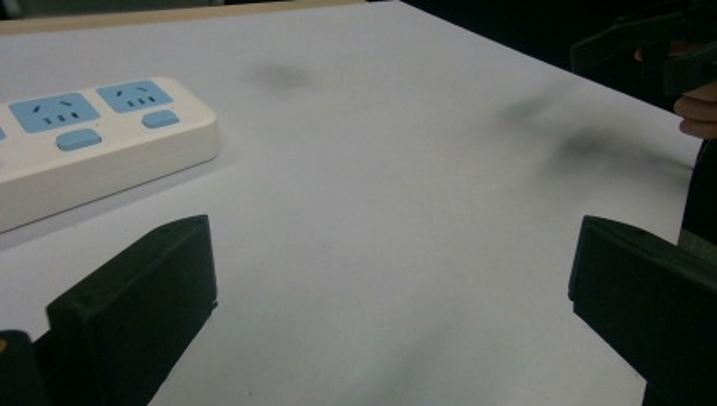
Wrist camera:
pixel <656, 254>/the power strip at <92, 141> farther from lens:
power strip at <92, 141>
pixel <298, 148> distance from lens (cm):
26.9
which nearer pixel <614, 181> or pixel <43, 313>:
pixel <43, 313>
pixel <489, 303> z distance from camera (cm):
19.7
